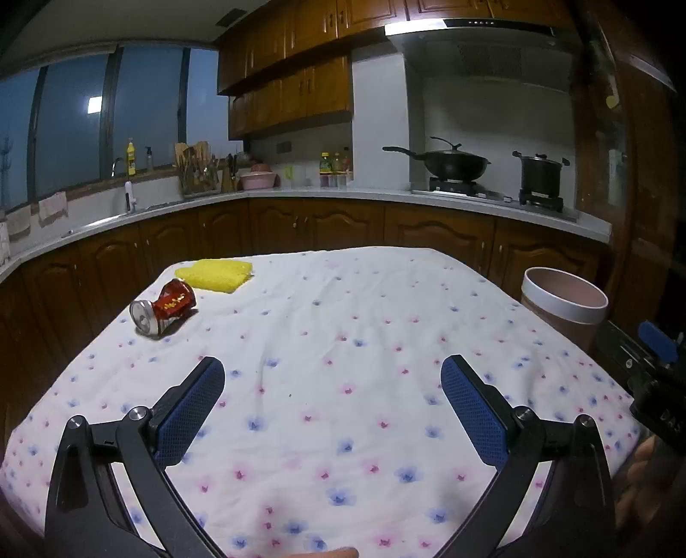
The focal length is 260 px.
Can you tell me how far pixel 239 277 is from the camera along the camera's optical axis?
18.20 inches

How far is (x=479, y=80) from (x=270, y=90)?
4.505 feet

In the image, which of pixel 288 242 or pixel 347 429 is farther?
pixel 288 242

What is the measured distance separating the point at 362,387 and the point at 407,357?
0.218ft

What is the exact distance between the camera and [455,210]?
879mm

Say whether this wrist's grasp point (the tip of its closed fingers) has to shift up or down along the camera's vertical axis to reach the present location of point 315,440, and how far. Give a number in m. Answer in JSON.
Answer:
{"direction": "down", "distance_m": 0.085}

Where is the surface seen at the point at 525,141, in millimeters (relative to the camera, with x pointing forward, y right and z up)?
(969, 1029, 749)

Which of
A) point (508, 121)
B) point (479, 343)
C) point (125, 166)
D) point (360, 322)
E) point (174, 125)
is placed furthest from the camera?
point (174, 125)

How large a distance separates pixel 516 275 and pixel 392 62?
1.210 metres

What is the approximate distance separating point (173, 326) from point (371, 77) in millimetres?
1494

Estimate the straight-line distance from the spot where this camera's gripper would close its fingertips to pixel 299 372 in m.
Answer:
0.133

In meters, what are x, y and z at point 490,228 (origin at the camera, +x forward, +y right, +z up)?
(0.818, 0.577, 0.193)

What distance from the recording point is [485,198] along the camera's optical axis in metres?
0.891

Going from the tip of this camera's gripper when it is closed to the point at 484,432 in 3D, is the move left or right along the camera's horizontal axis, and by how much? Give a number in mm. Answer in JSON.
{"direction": "right", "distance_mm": 52}

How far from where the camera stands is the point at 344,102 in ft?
4.049

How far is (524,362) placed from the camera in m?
0.230

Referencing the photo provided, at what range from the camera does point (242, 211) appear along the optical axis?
60.17 inches

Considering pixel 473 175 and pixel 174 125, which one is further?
pixel 174 125

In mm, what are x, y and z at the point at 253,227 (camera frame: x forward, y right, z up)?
(1567, -474, 342)

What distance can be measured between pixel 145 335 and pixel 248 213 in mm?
1386

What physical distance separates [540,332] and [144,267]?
4.846ft

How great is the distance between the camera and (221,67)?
1.525 m

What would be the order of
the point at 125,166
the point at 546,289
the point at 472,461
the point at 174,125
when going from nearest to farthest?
1. the point at 472,461
2. the point at 546,289
3. the point at 125,166
4. the point at 174,125

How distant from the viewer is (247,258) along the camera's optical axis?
60.6cm

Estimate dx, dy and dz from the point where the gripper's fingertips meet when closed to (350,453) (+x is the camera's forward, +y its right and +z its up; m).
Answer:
(0.033, 0.015, -0.089)

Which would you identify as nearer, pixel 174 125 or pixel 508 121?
pixel 508 121

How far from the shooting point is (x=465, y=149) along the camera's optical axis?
1.203 m
